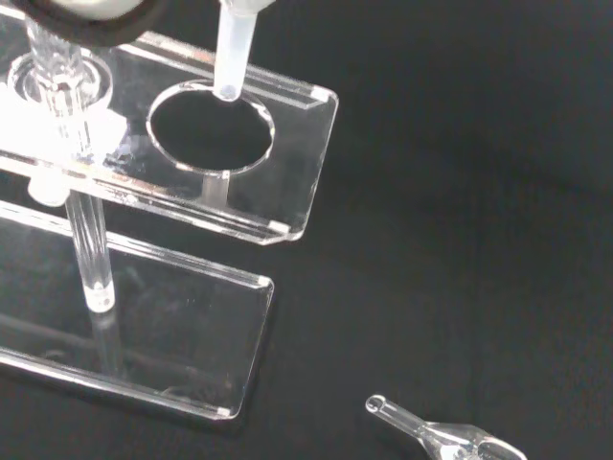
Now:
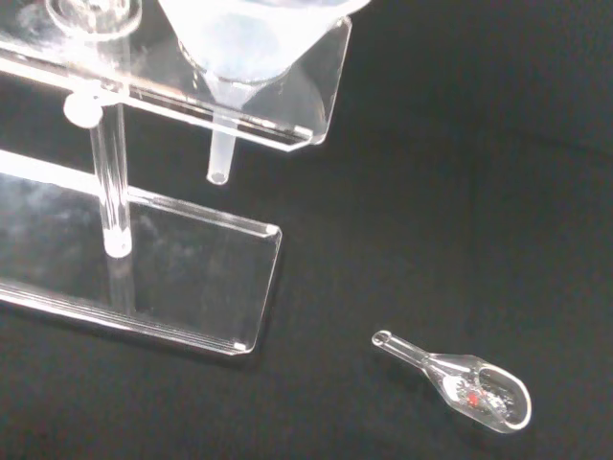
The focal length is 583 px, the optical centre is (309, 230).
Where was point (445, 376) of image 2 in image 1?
[442, 446]
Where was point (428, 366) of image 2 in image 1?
[425, 436]
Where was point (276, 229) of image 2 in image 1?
[268, 281]
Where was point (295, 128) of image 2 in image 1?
[270, 224]
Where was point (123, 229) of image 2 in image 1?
[105, 285]
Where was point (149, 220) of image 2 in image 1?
[135, 271]
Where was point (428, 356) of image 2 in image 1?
[425, 426]
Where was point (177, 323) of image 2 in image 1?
[160, 384]
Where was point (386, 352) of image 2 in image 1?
[380, 418]
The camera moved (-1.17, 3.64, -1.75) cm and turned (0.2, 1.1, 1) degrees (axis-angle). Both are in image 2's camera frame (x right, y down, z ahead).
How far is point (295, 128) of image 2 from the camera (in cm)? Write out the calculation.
Same point in image 1: (270, 224)
Lens distortion: small
With the camera's turn undone = (270, 224) rotated by (-0.2, -1.1, -1) degrees = (259, 227)
Shift in y = 227 - 128 = 99 px
Pixels from centre = 227 - 230 = -3 px
Depth = (focal length × move down - pixels from centre × move ahead) / shift = (583 × 3.64 - (-3) × (-1.75)) / 99 = (2122.12 - 5.25) / 99 = 2116.87 / 99 = 21.4 cm
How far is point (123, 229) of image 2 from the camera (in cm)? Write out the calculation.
Same point in image 1: (105, 285)
Lens distortion: small
With the camera's turn undone = (105, 285) rotated by (-0.2, -1.1, -1) degrees = (93, 291)
Shift in y = 291 - 229 = 62 px
Pixels from centre = 291 - 230 = 61 px
Depth = (focal length × move down - pixels from centre × move ahead) / shift = (583 × 3.64 - 61 × (-1.75)) / 62 = (2122.12 - (-106.75)) / 62 = 2228.87 / 62 = 35.9 cm
